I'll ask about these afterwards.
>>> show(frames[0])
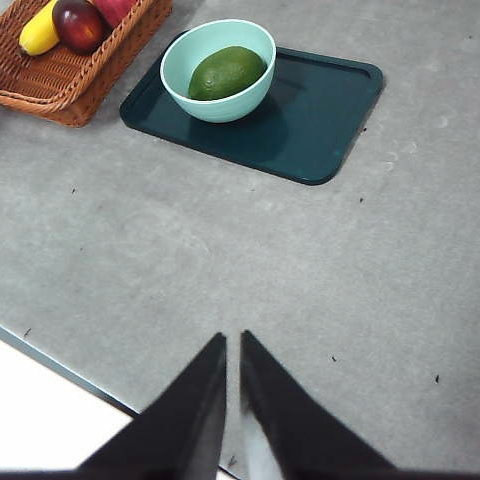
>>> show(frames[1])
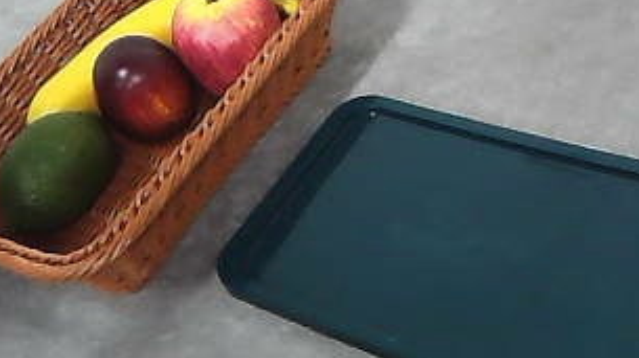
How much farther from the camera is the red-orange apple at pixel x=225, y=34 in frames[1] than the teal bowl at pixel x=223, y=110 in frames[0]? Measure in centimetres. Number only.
13

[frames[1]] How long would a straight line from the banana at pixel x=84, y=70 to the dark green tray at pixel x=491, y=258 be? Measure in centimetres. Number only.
30

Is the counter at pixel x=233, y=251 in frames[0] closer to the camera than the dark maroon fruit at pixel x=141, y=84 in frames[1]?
Yes.

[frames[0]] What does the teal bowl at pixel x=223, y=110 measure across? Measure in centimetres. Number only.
12

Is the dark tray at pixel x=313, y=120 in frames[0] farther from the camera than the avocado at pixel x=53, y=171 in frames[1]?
No.

